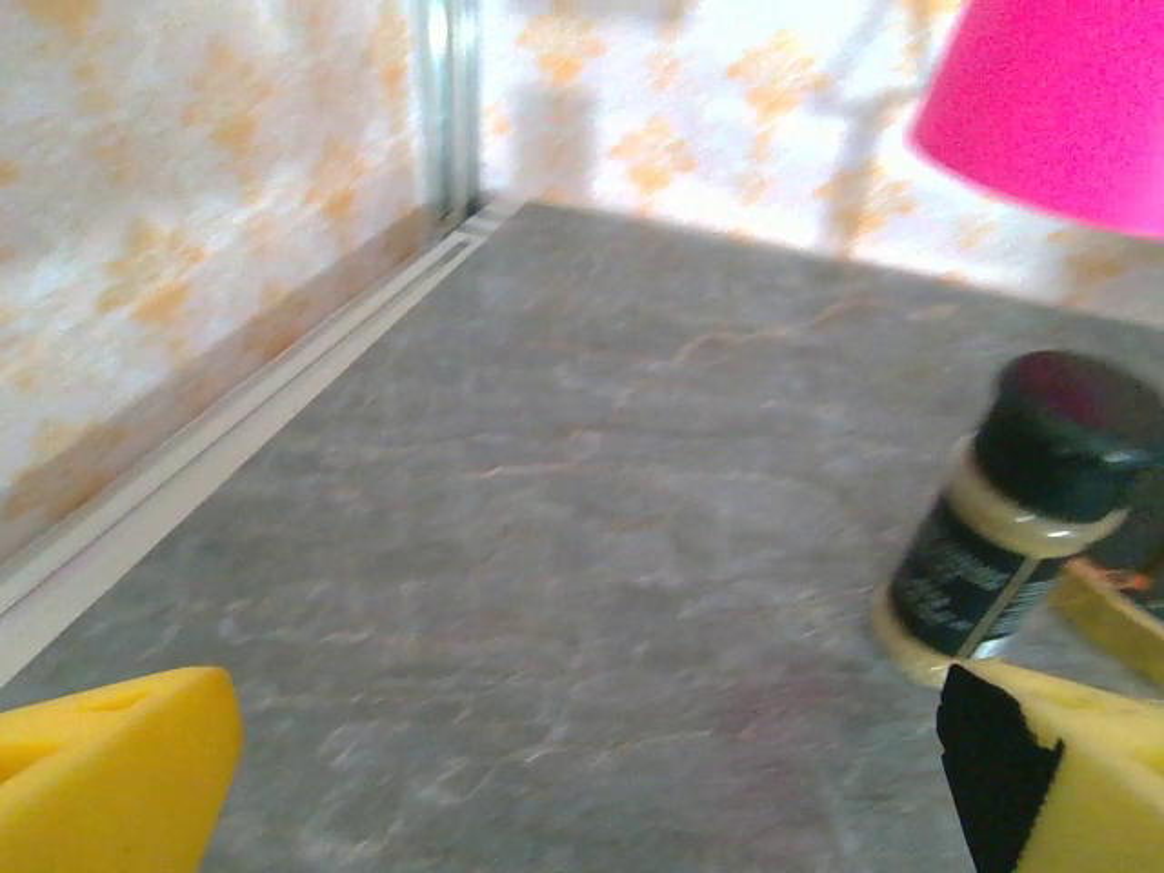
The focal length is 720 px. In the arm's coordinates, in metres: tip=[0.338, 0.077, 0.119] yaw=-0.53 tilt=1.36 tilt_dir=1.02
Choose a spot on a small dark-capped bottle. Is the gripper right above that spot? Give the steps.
Small dark-capped bottle: at (1021, 508)
Spot straight below the gripper: below the image
Offset right in the image ≈ 0.113 m
Offset up in the image ≈ 0.078 m
Image right, in the arm's axes = (cos(yaw), sin(yaw)) = (cos(-0.53), sin(-0.53)) = (0.863, -0.506)
Image up, in the arm's axes = (-sin(yaw), cos(yaw)) = (0.506, 0.863)
Move = offset right * image right + offset up * image up = 0.113 * (0.863, -0.506) + 0.078 * (0.506, 0.863) = (0.137, 0.010) m
Goal = tip + move = (0.338, 0.077) + (0.137, 0.010) = (0.475, 0.087) m
Distance to move = sqrt(0.137^2 + 0.010^2) = 0.137 m
Lined up (within 0.02 m)? 0.137 >= 0.02, so no
